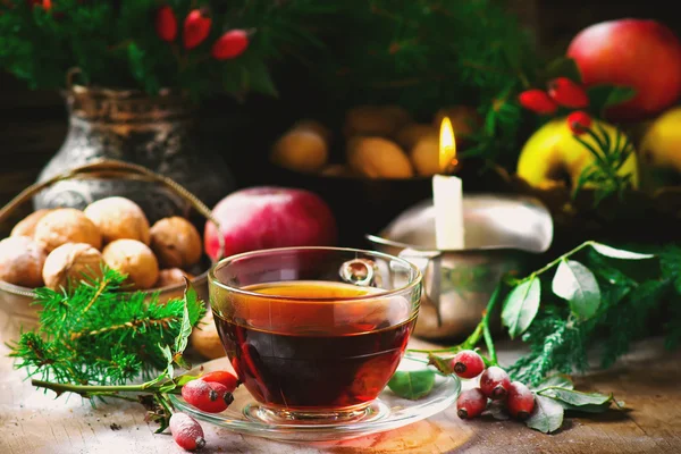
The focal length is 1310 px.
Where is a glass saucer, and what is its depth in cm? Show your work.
Position in the image: (322, 433)
Opposite edges: (177, 408), (454, 401)
Size in pixels = sqrt((454 - 177)**2 + (408 - 401)**2) = 277 px
Real size ~ 13.3 cm
Distance from the camera = focal length * real size / size in pixels = 1310 * 13.3 / 277 = 62.9 cm
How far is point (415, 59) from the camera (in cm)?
99.4
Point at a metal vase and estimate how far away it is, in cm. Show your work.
Position in the image: (133, 144)
Opposite edges: (65, 142), (228, 169)
Size in pixels = sqrt((228 - 65)**2 + (169 - 142)**2) = 165 px
Real size ~ 11.2 cm
Distance from the camera = focal length * real size / size in pixels = 1310 * 11.2 / 165 = 88.9 cm
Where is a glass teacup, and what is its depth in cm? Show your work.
Position in the image: (313, 327)
Opposite edges: (218, 331), (415, 320)
Size in pixels = sqrt((415 - 218)**2 + (331 - 320)**2) = 197 px
Real size ~ 9.5 cm
Distance from the camera = focal length * real size / size in pixels = 1310 * 9.5 / 197 = 63.2 cm
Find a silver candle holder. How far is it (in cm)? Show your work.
Position in the image: (469, 265)
Opposite edges: (414, 330), (546, 208)
Size in pixels = sqrt((546 - 414)**2 + (330 - 208)**2) = 180 px
Real size ~ 10.4 cm
Distance from the camera = focal length * real size / size in pixels = 1310 * 10.4 / 180 = 75.7 cm
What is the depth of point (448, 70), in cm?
98.8
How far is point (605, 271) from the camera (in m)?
0.756
